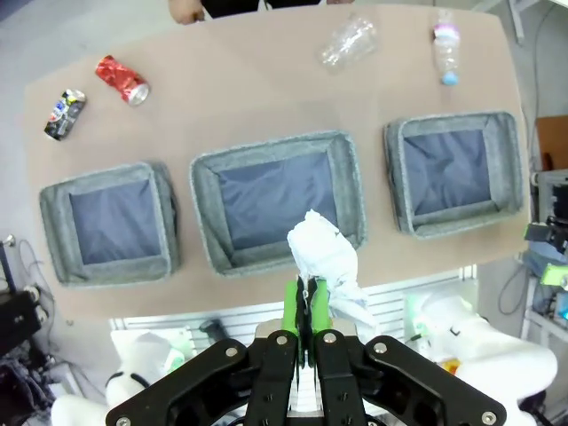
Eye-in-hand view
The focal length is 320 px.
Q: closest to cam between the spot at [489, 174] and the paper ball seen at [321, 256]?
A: paper ball seen at [321, 256]
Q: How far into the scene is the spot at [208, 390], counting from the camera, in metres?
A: 0.094
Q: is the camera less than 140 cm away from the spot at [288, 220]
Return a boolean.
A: True
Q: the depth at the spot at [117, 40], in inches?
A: 53.1
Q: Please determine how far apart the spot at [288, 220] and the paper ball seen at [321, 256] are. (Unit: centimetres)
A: 47.9
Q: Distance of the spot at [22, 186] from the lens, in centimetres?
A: 146.3
